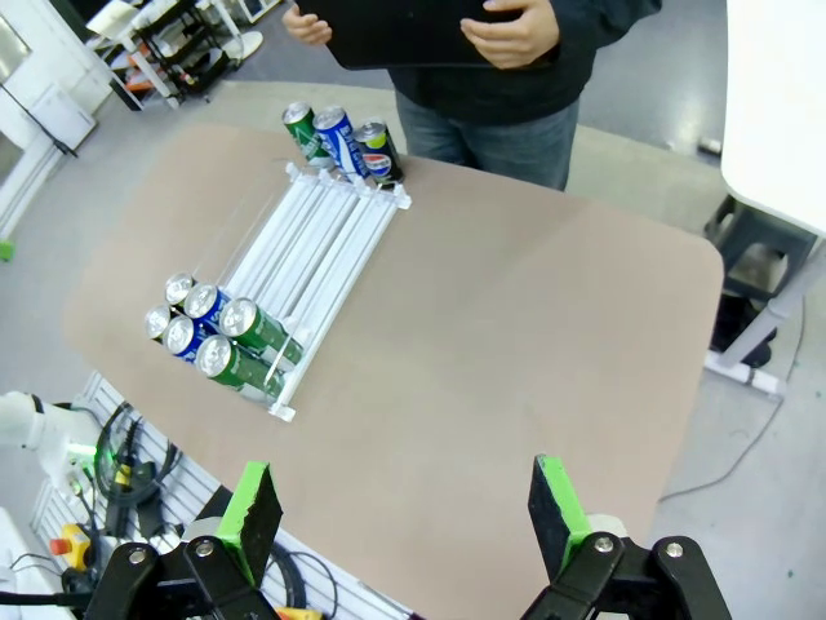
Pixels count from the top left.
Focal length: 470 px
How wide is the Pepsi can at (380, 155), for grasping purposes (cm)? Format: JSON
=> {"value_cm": 4.8}
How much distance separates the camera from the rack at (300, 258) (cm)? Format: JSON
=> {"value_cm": 71.5}
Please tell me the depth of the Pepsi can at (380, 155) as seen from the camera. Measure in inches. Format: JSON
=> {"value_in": 26.0}
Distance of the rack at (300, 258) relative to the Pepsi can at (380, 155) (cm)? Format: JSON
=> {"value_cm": 20.3}
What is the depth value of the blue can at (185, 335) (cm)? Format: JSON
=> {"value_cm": 54.0}
